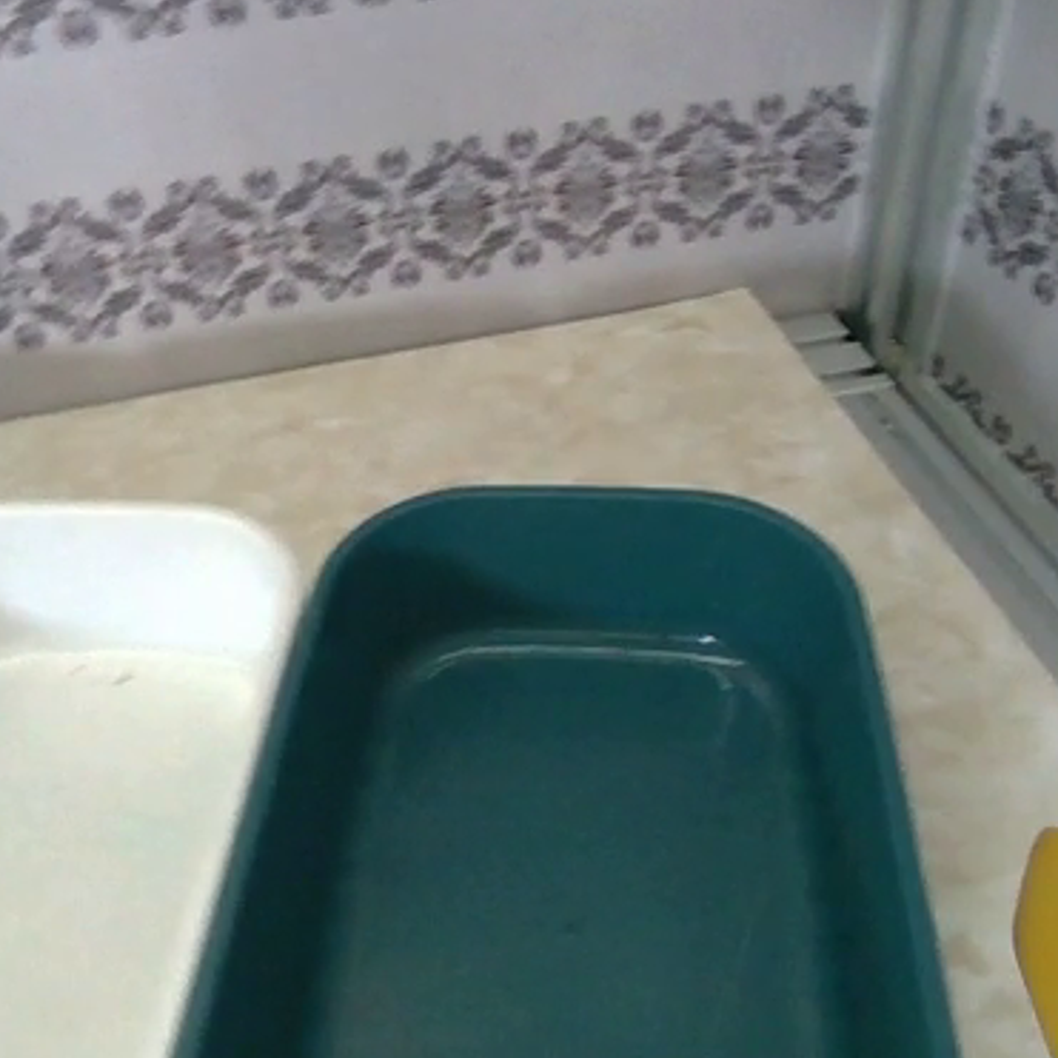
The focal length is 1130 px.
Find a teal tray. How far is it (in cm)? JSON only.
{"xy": [571, 871], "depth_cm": 33.2}
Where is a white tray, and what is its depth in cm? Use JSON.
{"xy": [27, 691], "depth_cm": 40.3}
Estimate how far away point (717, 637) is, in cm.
38.5
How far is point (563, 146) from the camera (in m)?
0.519
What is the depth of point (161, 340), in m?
0.536
